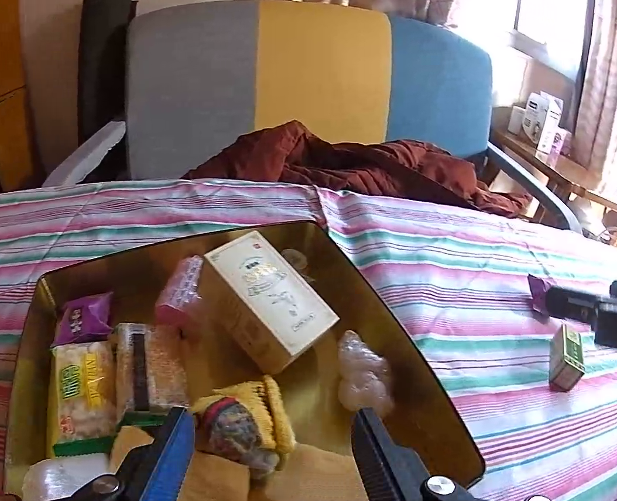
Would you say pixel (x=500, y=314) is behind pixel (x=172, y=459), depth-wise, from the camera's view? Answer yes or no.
Yes.
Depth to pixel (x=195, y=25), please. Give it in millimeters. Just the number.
854
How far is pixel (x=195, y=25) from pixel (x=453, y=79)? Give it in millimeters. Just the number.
776
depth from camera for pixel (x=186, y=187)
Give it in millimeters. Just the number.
511
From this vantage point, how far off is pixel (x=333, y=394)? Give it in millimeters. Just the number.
256
